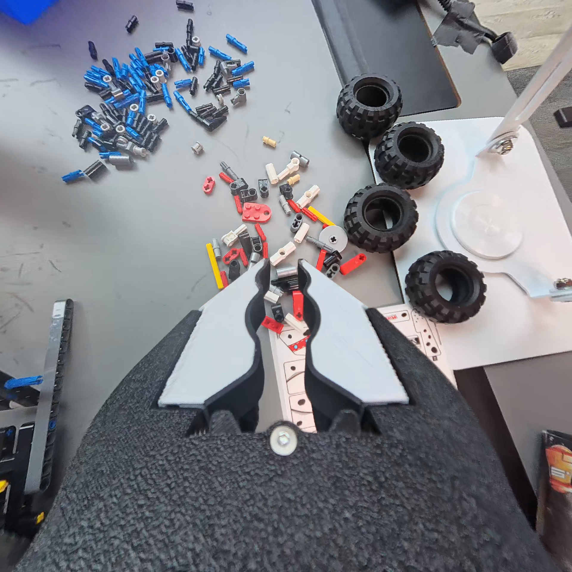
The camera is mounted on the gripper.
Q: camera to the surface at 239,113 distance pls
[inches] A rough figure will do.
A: Around 9 in
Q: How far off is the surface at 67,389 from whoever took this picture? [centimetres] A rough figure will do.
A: Around 17 cm
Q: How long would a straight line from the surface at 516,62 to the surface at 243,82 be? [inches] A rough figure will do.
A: Around 70 in
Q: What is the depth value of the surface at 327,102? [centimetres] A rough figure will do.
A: Around 23 cm
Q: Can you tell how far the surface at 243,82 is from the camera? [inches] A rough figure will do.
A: Around 9 in
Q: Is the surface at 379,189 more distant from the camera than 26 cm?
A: No
